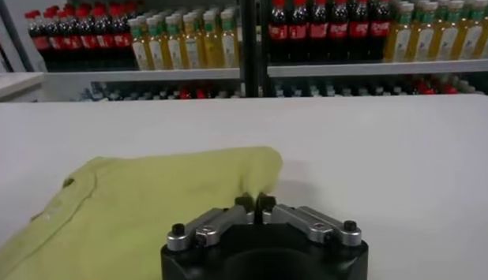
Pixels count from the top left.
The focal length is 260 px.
> Which is closer to the camera if you compare the shirt at (152, 201) and the surface at (265, 95)?
the shirt at (152, 201)
> Is the surface at (414, 226) farther from the camera than the surface at (123, 61)?
no
> What's the z-distance of the surface at (360, 80) from the camera?
117.3 cm
